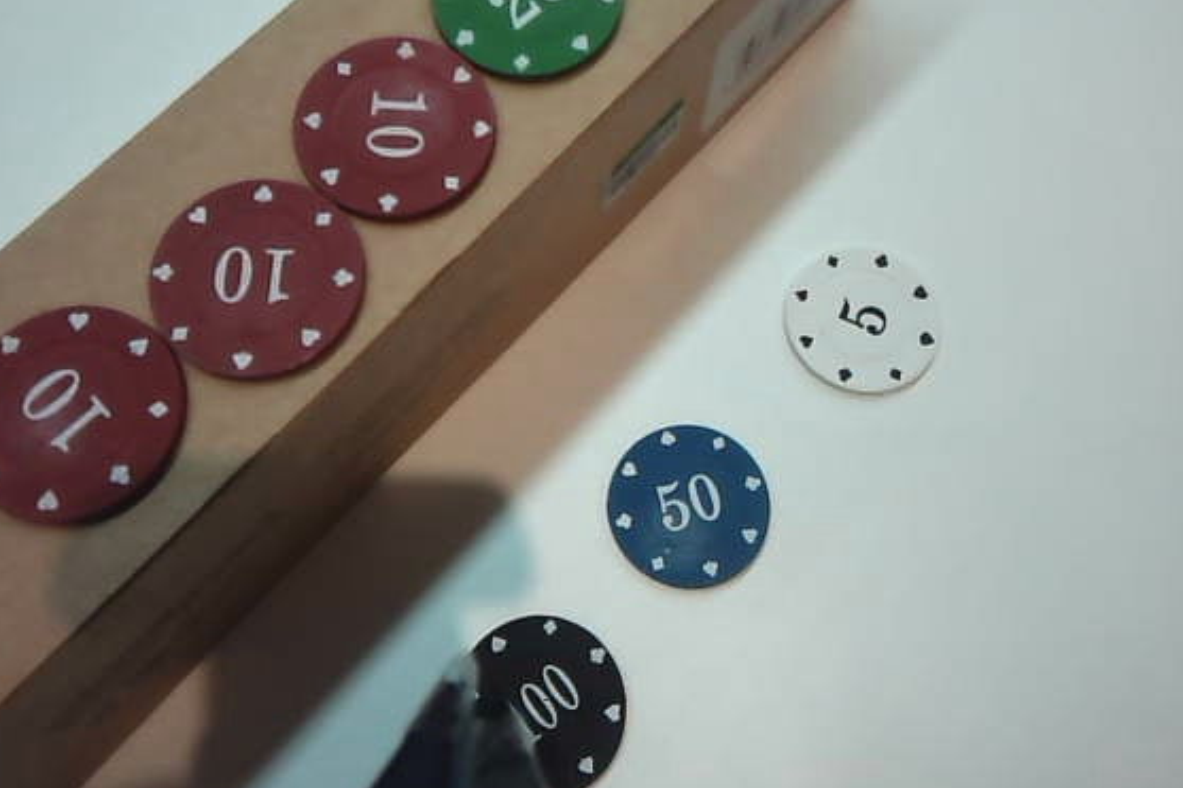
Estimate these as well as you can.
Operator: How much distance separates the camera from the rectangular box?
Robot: 18.5cm
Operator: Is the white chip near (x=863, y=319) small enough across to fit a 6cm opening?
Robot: Yes
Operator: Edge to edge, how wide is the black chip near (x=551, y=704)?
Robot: 2.3cm
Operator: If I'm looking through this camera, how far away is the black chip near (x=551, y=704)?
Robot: 21.6cm
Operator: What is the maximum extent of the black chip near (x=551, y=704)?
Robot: 3.7cm
